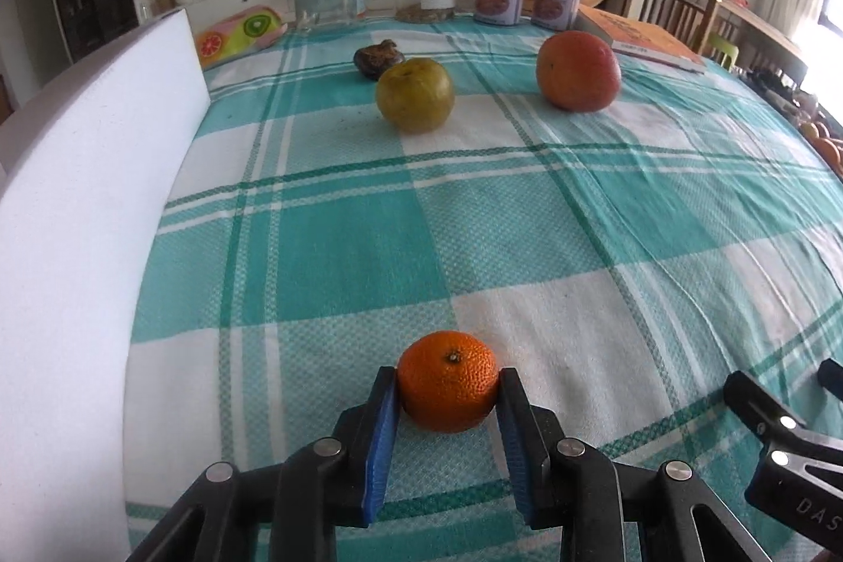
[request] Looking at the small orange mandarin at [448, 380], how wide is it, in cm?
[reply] 3.1 centimeters
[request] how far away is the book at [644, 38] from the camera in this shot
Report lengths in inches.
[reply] 15.4 inches
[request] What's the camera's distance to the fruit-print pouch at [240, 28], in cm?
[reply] 29.8 centimeters
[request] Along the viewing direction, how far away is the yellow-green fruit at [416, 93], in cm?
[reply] 19.0 centimeters
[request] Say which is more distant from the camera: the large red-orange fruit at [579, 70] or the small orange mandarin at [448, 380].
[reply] The large red-orange fruit
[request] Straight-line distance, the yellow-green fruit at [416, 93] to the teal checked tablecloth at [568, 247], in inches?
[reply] 4.8 inches
